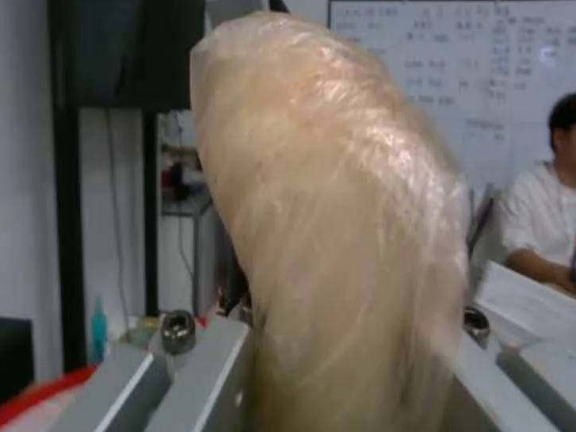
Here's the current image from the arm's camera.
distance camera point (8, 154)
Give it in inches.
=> 28.5 inches
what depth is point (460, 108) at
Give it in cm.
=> 258.9 centimetres
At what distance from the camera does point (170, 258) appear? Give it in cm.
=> 174.9 centimetres
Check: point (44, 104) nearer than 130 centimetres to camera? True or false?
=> True
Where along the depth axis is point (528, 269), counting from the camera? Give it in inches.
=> 62.1 inches
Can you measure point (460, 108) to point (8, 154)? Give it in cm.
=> 254.5 centimetres
